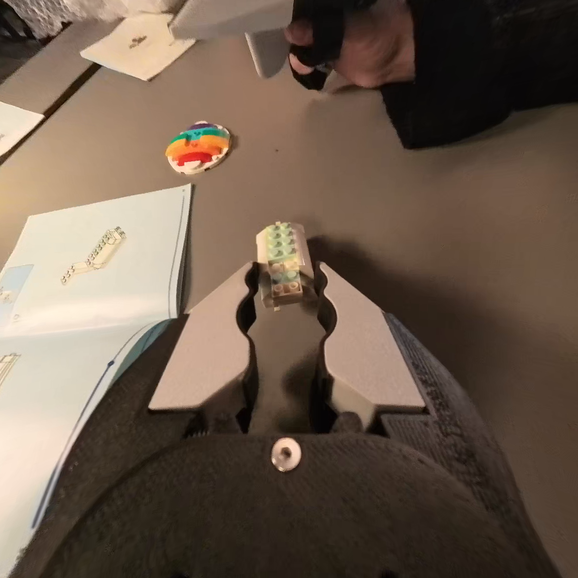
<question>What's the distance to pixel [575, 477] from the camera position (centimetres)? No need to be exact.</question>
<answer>11 centimetres.</answer>
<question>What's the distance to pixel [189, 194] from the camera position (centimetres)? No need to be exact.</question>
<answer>21 centimetres.</answer>
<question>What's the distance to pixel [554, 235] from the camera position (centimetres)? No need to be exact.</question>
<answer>15 centimetres.</answer>
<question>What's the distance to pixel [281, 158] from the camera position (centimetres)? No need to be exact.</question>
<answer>21 centimetres.</answer>
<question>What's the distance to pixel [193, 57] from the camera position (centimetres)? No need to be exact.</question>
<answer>31 centimetres.</answer>
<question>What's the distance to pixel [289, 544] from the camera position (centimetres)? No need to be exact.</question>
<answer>4 centimetres.</answer>
